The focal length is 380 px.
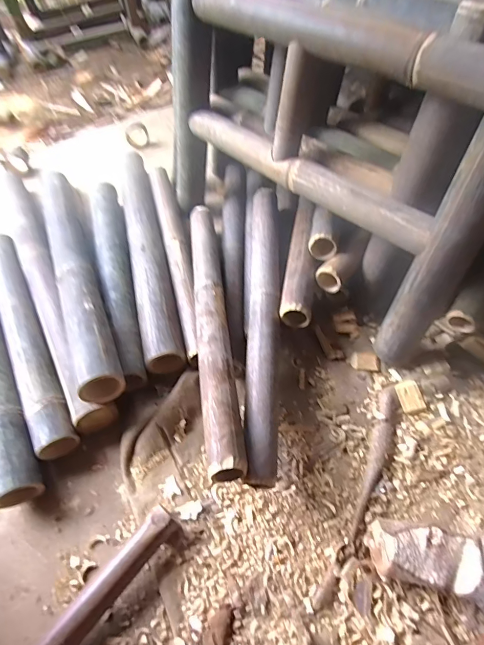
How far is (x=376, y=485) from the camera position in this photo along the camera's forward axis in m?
0.618

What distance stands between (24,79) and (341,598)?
254.5 cm

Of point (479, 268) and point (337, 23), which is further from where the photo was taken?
point (479, 268)

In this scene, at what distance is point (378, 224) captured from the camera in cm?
62.3

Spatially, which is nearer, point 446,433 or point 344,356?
point 446,433

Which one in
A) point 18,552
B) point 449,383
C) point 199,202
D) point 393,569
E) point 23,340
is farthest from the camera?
point 199,202

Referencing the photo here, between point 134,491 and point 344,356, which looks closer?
point 134,491

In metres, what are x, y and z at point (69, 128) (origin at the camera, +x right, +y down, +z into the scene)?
(-0.786, -0.884, 1.734)

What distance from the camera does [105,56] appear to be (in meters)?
2.072

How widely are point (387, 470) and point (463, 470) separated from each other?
12.3cm

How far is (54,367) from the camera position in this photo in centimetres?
72.6

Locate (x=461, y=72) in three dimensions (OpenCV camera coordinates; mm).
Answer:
(260, -297, 452)

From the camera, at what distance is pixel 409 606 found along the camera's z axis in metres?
0.528

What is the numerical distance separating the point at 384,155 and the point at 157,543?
0.785m

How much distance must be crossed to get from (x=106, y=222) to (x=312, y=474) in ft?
2.443

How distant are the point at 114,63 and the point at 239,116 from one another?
1.648m

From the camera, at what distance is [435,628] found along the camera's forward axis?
51.4 centimetres

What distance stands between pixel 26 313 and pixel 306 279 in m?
0.588

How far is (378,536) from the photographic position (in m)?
0.538

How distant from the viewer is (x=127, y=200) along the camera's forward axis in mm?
1005

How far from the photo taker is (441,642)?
1.657 ft

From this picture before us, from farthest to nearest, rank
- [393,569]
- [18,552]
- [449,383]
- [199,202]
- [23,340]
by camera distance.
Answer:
1. [199,202]
2. [23,340]
3. [449,383]
4. [18,552]
5. [393,569]

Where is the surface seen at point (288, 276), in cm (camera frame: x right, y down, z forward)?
(9.3, -9.3, 76.2)
